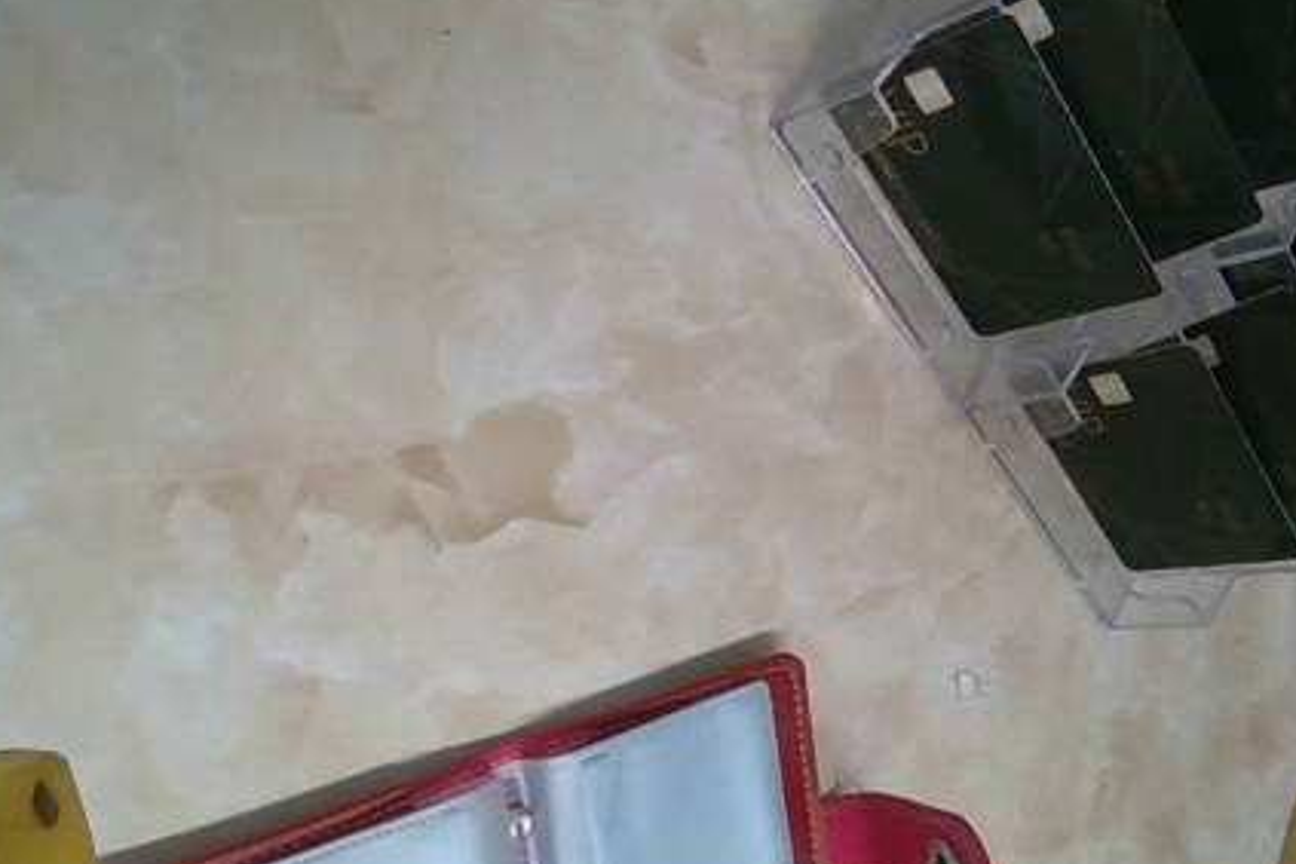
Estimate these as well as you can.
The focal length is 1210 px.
Query: I'd like to know the width of the black credit card near (985, 170). I need it in m. Leave out the unit.
Result: 0.051
Query: how far away is the black credit card near (985, 170) from the camera in this shot
I need it in m. Leave out the unit.
Result: 0.300
Query: What's the camera depth reading for the dark card near (1162, 464), in m? Leave out the unit.
Result: 0.344
